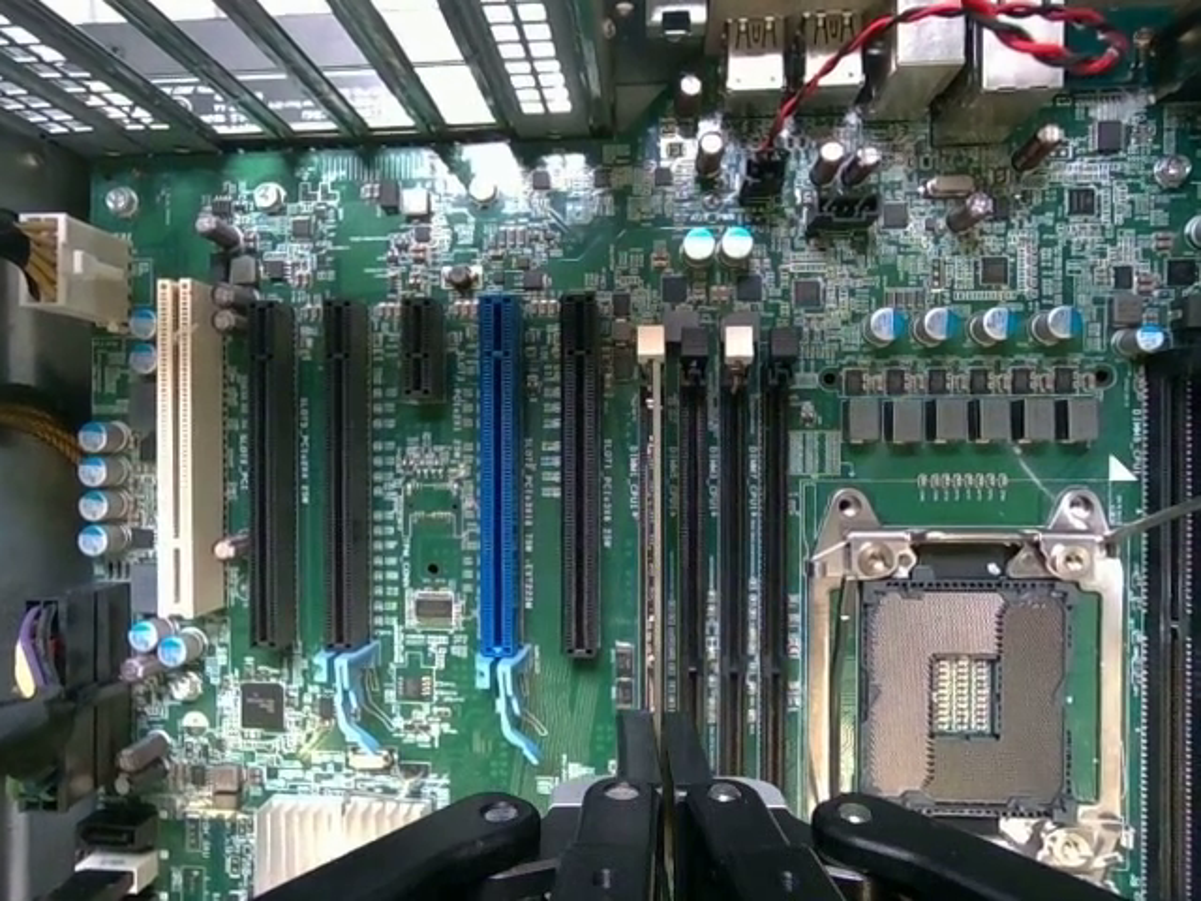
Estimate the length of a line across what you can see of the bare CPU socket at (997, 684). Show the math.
True size ≈ 7.6 cm
Edge pixels: (811, 684), (1123, 684)
Size in the image = 1123 - 811 = 312 px
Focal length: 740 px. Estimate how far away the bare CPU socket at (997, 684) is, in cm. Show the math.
Distance from the camera = focal length × true size / size in the image = 740 × 7.6 / 312 = 18.0 cm
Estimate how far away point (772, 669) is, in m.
0.19
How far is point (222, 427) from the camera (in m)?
0.20
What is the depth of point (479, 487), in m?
0.19
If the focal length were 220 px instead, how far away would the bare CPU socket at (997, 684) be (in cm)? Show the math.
Distance from the camera = focal length × true size / size in the image = 220 × 7.6 / 312 = 5.4 cm
